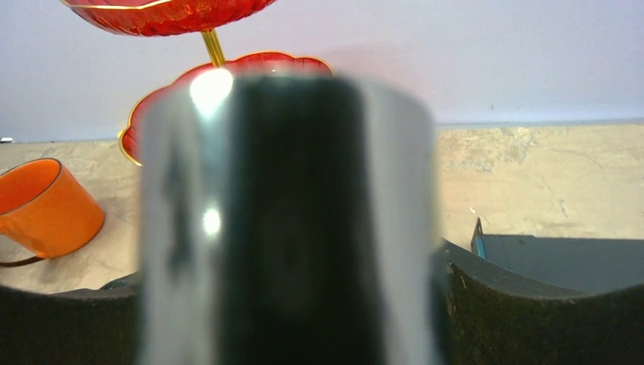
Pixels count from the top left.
camera range to the surface at column 627, row 191: 33.9 cm
depth reading for the surface at column 101, row 182: 47.8 cm
excess range of the surface at column 13, row 165 relative to the surface at column 548, row 82: 12.1 cm
depth reading for the surface at column 583, row 69: 40.6 cm
depth to the surface at column 38, row 254: 37.1 cm
true distance the surface at column 38, row 254 to the surface at column 396, row 81: 48.4 cm
